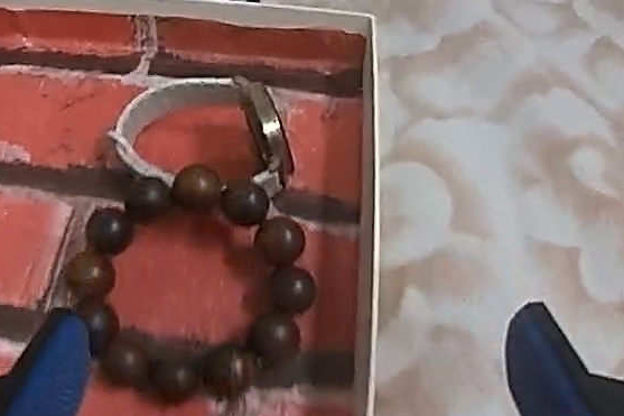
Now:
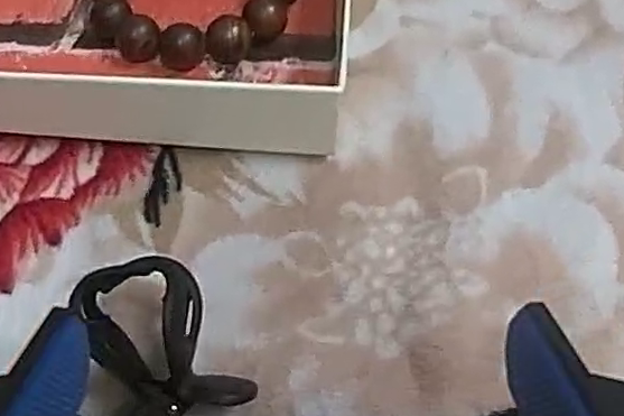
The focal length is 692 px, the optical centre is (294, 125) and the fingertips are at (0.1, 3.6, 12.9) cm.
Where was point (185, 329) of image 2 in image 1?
out of view
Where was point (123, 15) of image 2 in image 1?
[107, 330]
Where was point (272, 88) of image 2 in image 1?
out of view
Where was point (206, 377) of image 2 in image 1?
out of view
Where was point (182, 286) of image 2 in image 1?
out of view
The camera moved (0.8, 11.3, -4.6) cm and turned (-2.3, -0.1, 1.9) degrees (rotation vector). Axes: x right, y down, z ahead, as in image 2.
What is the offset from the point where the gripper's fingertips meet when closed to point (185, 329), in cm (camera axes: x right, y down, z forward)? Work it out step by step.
In image 1: out of view, so can't triangulate
Estimated depth ~ 17.4 cm
Right of the camera ~ -2.8 cm
Down from the camera ~ 5.3 cm
Offset = (right, down, depth) - fingertips = (-2.8, 5.3, 17.4) - (0.1, 3.6, 12.9) = (-2.9, 1.7, 4.5) cm
Between the fingers? no
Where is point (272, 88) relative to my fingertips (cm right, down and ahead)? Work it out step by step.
In image 1: out of view, so can't triangulate
Estimated depth ~ 22.9 cm
Right of the camera = (x - centre x) * depth / focal length = (272 - 294) * 22.9 / 692 = -0.7 cm
Down from the camera = (y - centre y) * depth / focal length = (88 - 125) * 22.9 / 692 = -1.2 cm
Offset = (right, down, depth) - fingertips = (-0.7, -1.2, 22.9) - (0.1, 3.6, 12.9) = (-0.8, -4.8, 10.0) cm
Between the fingers? no
